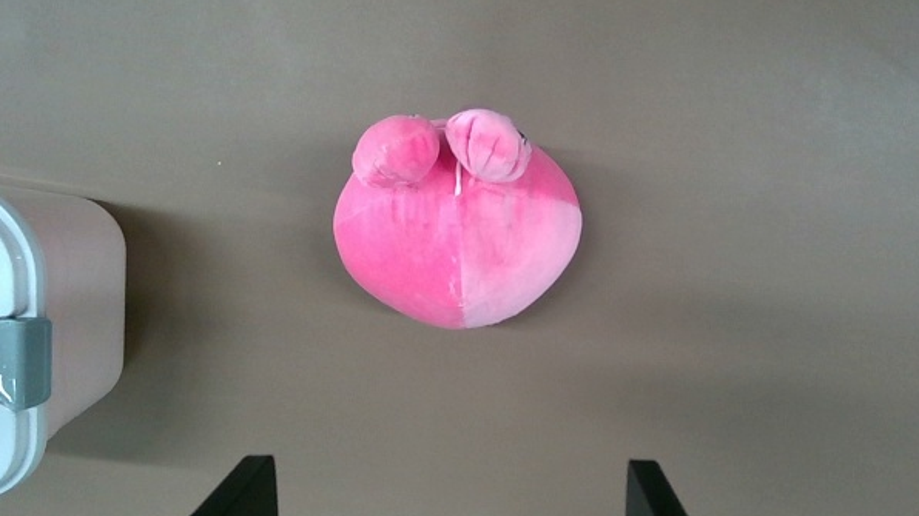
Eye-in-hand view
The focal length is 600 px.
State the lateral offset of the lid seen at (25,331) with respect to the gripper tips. 30.5 cm left
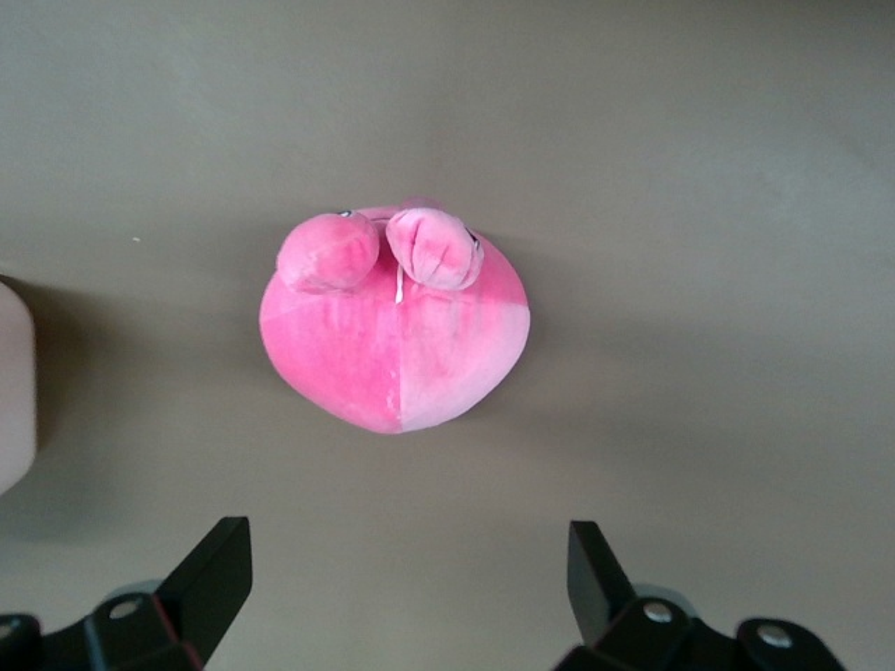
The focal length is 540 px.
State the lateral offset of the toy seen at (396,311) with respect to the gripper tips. 2.0 cm left
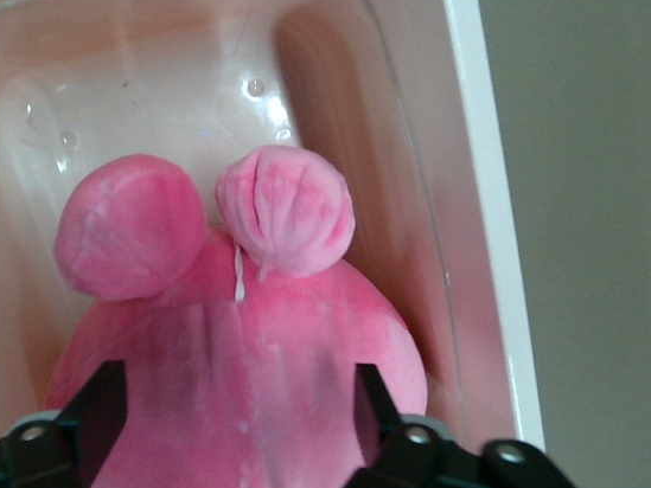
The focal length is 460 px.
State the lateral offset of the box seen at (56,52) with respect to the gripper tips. 10.0 cm left
